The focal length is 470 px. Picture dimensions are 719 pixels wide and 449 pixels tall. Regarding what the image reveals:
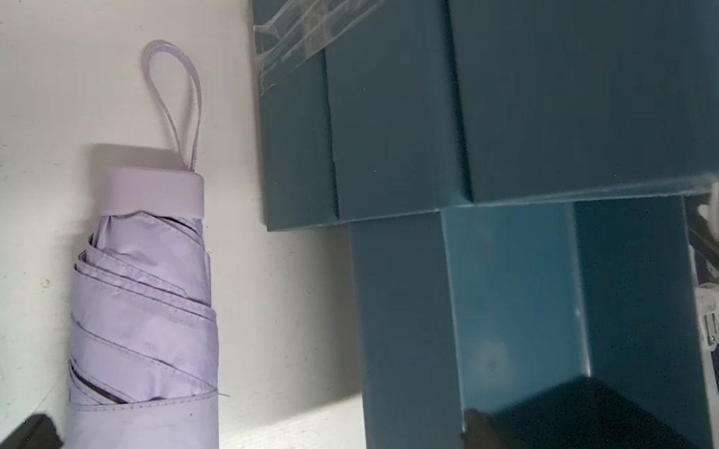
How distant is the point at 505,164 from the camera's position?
157 mm

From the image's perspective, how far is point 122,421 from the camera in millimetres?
201

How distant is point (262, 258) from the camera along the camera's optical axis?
0.288 m

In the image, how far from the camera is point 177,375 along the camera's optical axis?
217 mm

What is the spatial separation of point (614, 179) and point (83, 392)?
0.702 feet

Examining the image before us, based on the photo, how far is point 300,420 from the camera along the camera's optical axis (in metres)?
0.298

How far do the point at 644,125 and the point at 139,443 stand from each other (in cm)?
21.6

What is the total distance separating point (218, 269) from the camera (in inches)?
10.63

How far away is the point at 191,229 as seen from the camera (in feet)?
0.769

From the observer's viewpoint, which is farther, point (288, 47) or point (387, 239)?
point (288, 47)

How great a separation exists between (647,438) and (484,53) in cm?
25.4

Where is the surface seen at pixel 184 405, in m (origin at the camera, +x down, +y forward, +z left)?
(0.080, 0.218, 0.084)

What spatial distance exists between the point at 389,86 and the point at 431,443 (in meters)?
0.131

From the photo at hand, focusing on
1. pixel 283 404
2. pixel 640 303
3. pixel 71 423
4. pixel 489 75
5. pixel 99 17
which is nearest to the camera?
pixel 489 75

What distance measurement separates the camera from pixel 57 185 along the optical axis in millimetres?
217

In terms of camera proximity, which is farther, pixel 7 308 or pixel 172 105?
pixel 172 105

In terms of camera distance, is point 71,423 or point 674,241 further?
point 674,241

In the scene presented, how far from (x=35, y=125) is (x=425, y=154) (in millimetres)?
195

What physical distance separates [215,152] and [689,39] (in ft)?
0.734

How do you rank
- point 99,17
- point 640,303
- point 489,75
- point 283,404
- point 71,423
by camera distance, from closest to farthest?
1. point 489,75
2. point 71,423
3. point 99,17
4. point 283,404
5. point 640,303

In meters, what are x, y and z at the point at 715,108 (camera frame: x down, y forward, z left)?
(-0.025, 0.118, -0.076)

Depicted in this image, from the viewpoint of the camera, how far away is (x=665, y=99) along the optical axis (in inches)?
4.87

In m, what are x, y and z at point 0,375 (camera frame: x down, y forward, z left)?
(0.068, 0.200, 0.169)
